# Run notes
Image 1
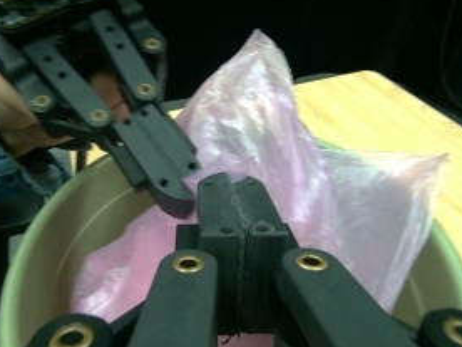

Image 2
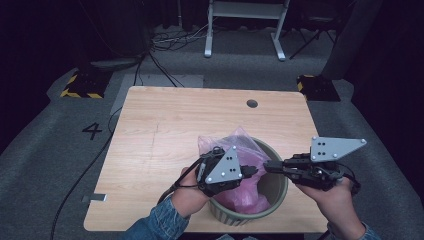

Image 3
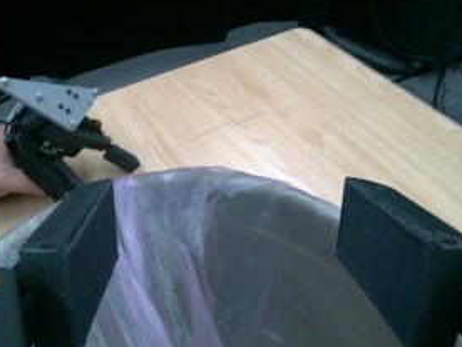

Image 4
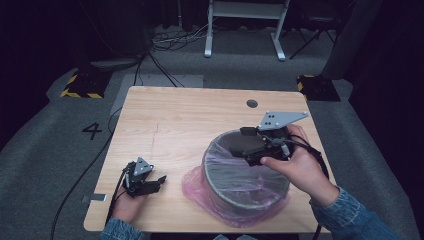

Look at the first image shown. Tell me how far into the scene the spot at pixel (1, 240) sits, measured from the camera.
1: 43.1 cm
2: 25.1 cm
1: 43.1 cm
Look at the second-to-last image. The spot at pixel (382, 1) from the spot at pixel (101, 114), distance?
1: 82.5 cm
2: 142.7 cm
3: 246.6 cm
2: 142.7 cm
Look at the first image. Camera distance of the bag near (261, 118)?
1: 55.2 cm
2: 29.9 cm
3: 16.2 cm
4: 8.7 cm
3: 16.2 cm
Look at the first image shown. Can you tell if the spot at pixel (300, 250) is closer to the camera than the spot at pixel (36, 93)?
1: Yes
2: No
1: Yes
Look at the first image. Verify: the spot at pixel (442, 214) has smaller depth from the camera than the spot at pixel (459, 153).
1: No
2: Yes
2: Yes
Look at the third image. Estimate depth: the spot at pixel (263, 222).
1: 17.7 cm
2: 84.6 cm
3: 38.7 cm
1: 17.7 cm
